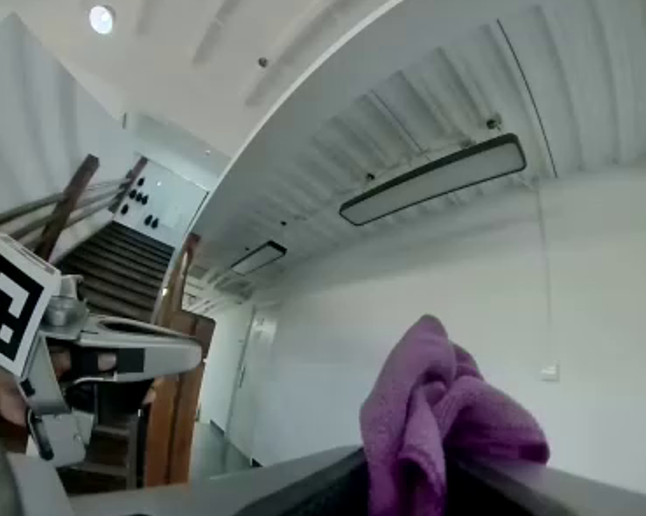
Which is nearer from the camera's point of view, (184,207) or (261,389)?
(261,389)

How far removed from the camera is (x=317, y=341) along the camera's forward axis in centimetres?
251.2

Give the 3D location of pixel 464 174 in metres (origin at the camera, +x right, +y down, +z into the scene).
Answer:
(0.656, -0.442, 1.171)

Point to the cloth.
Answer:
(428, 411)

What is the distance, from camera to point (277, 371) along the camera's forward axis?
2.959 meters

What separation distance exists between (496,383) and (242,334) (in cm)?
417.5

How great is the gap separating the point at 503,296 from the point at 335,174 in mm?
1458

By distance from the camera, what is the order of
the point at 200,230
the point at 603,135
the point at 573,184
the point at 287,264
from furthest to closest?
the point at 287,264
the point at 200,230
the point at 573,184
the point at 603,135

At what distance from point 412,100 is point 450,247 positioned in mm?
967

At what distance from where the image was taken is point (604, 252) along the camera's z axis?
2.747 feet

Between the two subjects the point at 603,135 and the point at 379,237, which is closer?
the point at 603,135

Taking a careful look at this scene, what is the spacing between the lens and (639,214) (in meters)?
0.746

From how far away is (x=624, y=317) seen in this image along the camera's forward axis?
25.17 inches

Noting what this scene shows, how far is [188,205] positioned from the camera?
3.839 m

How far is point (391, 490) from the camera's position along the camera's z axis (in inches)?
2.63

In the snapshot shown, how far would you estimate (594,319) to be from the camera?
0.752 m

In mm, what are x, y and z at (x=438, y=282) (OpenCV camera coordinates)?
(760, 144, 1641)

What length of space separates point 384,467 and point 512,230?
172.5 cm
